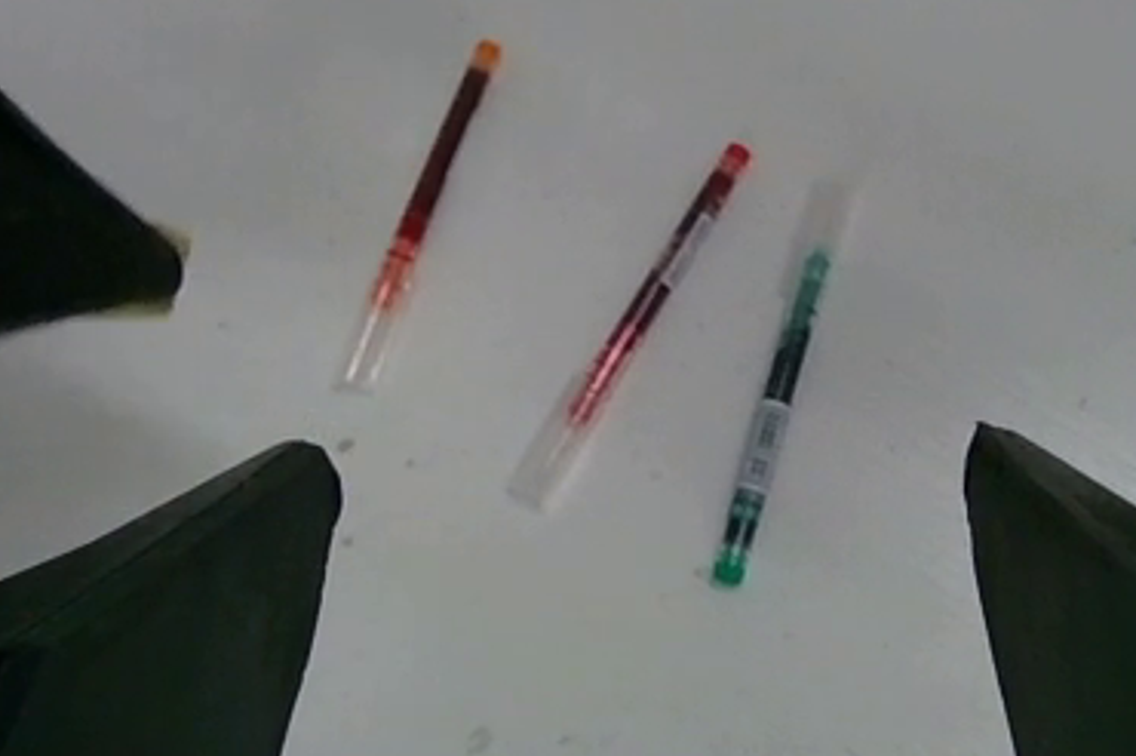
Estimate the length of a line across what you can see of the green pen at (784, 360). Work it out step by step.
True span ≈ 14.2 cm
Opposite edges: (720, 585), (836, 184)
Span in pixels = √((836 − 720)² + (585 − 184)²) = 417 px
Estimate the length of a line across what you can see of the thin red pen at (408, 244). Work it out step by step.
True span ≈ 14.1 cm
Opposite edges: (353, 389), (486, 42)
Span in pixels = √((486 − 353)² + (389 − 42)²) = 372 px
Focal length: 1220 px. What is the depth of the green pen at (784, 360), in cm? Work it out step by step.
Distance = focal length × true span ÷ span in pixels = 1220 × 14.2 ÷ 417 = 41.5 cm
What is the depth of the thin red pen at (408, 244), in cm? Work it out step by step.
Distance = focal length × true span ÷ span in pixels = 1220 × 14.1 ÷ 372 = 46.2 cm
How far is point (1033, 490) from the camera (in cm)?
12.3
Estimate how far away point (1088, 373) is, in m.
0.38
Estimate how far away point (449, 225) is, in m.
0.44
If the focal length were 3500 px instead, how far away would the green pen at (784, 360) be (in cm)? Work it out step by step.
Distance = focal length × true span ÷ span in pixels = 3500 × 14.2 ÷ 417 = 119.2 cm
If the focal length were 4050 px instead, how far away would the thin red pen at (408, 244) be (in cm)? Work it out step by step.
Distance = focal length × true span ÷ span in pixels = 4050 × 14.1 ÷ 372 = 153.5 cm
